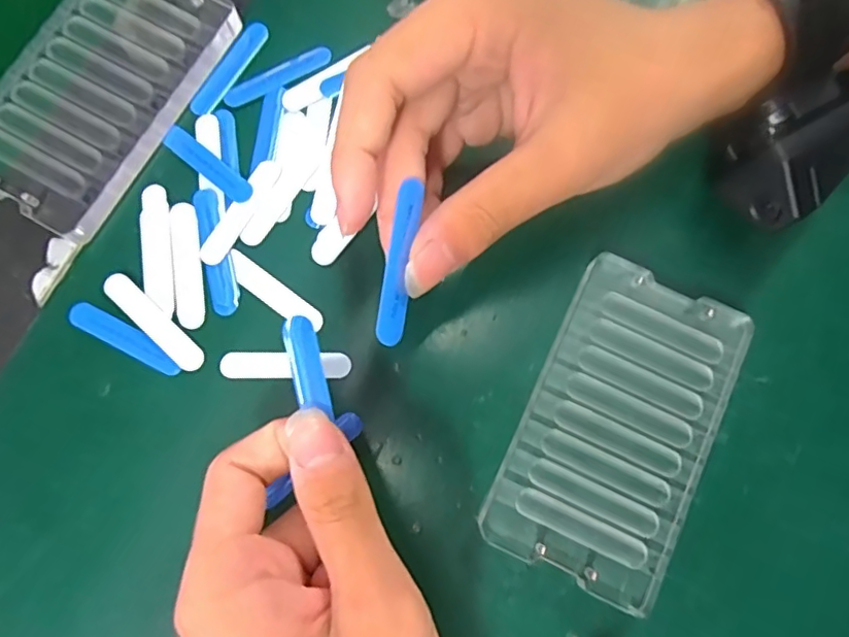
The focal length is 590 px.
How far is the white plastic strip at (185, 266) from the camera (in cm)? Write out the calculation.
Endpoints: (183, 202), (192, 330)
True size ~ 5.2 cm
Size in pixels = sqrt((192 - 183)**2 + (330 - 202)**2) = 128 px
Depth = focal length * true size / size in pixels = 590 * 5.2 / 128 = 24.0 cm
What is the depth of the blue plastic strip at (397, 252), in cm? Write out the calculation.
Endpoints: (413, 178), (386, 347)
True size ~ 5.3 cm
Size in pixels = sqrt((413 - 386)**2 + (347 - 178)**2) = 171 px
Depth = focal length * true size / size in pixels = 590 * 5.3 / 171 = 18.3 cm
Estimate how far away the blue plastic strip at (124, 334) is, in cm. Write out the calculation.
Endpoints: (69, 310), (181, 371)
True size ~ 5.0 cm
Size in pixels = sqrt((181 - 69)**2 + (371 - 310)**2) = 128 px
Depth = focal length * true size / size in pixels = 590 * 5.0 / 128 = 23.0 cm
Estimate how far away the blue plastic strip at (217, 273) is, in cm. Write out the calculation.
Endpoints: (203, 189), (228, 316)
True size ~ 5.3 cm
Size in pixels = sqrt((228 - 203)**2 + (316 - 189)**2) = 129 px
Depth = focal length * true size / size in pixels = 590 * 5.3 / 129 = 24.2 cm
